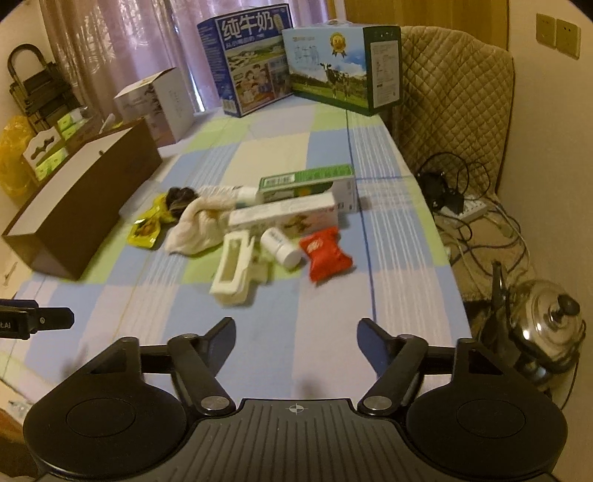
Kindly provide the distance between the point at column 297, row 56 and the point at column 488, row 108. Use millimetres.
Around 565 millimetres.
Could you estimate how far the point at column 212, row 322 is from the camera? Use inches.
Around 10.9 inches.
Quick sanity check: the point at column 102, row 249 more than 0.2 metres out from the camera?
Yep.
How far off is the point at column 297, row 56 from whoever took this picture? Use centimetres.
Around 56.1 centimetres.
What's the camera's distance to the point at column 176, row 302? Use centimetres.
Around 30.0 centimetres.
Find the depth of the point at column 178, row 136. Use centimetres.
Around 61.3 centimetres.
